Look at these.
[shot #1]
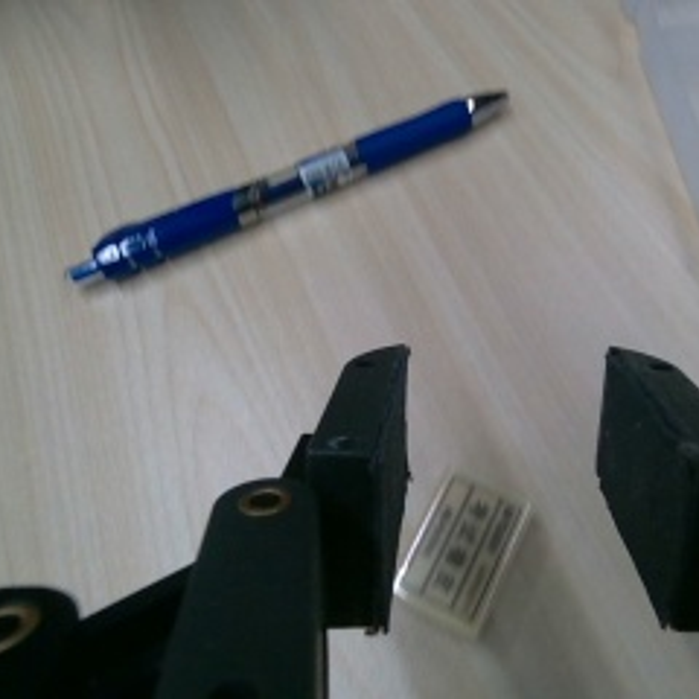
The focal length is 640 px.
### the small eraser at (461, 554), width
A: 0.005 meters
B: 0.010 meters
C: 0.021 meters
C

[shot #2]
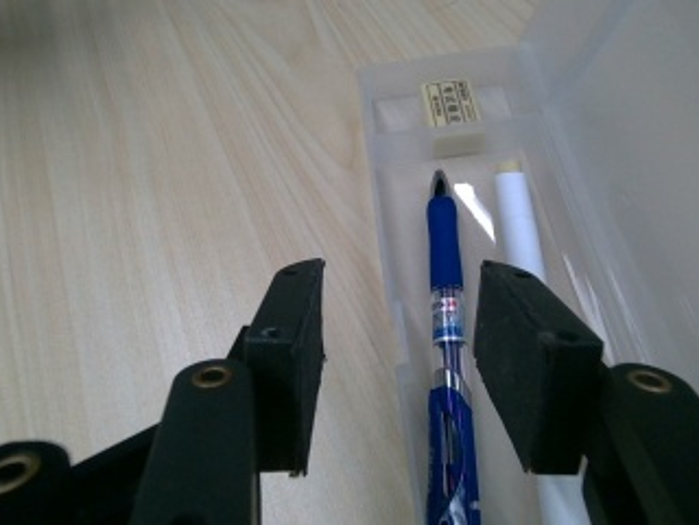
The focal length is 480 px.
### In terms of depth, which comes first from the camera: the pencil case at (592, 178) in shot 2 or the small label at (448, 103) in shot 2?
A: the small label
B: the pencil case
B

